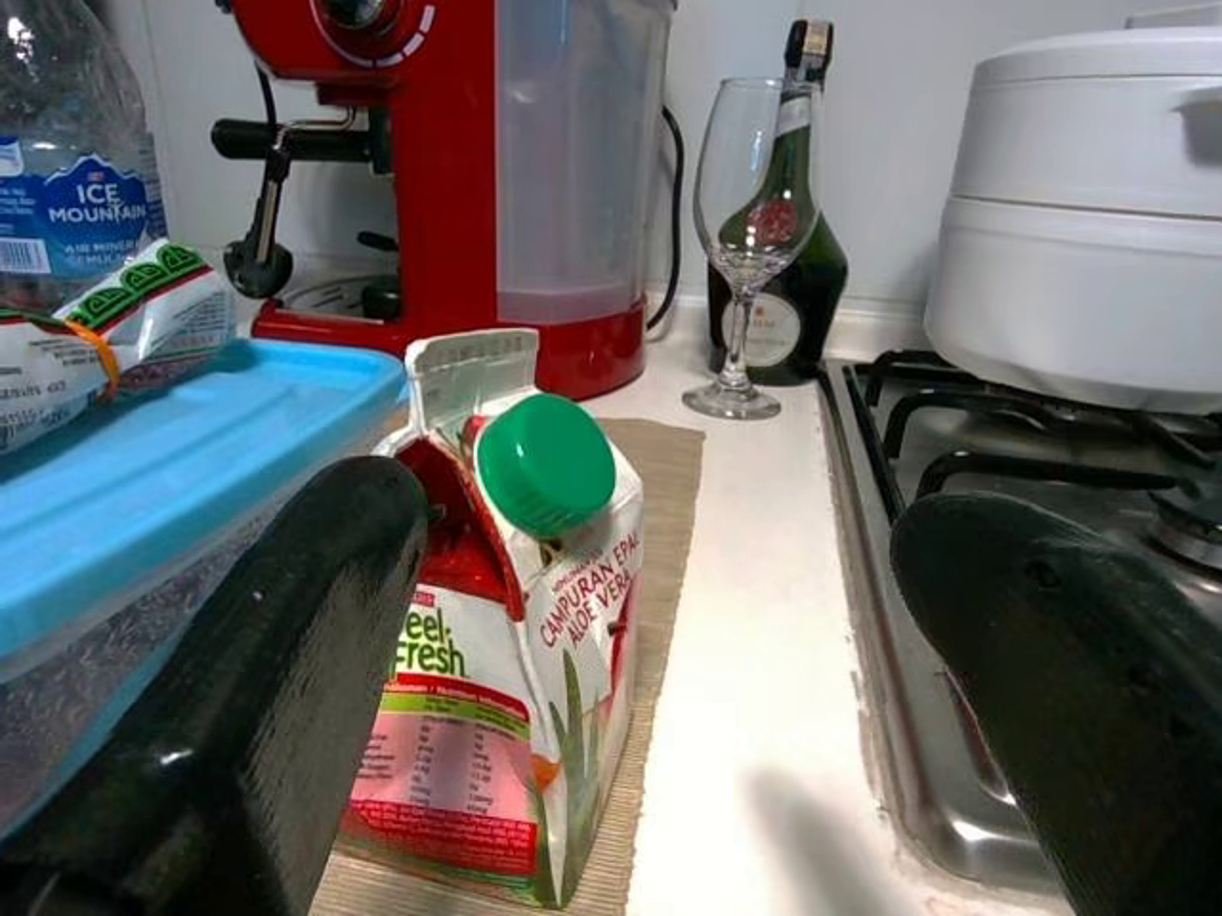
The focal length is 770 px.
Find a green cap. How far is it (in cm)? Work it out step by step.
Pixel: (545, 457)
Edges: (516, 405), (576, 525)
Size in pixels = sqrt((576 - 516)^2 + (525 - 405)^2) = 134 px
Physical size: about 2.6 cm
Depth = focal length * physical size / size in pixels = 770 * 2.6 / 134 = 14.9 cm
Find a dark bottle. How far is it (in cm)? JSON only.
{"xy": [795, 306], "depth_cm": 50.8}
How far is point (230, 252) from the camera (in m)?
0.539
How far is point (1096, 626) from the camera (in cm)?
6.7
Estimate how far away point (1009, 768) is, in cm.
8.2
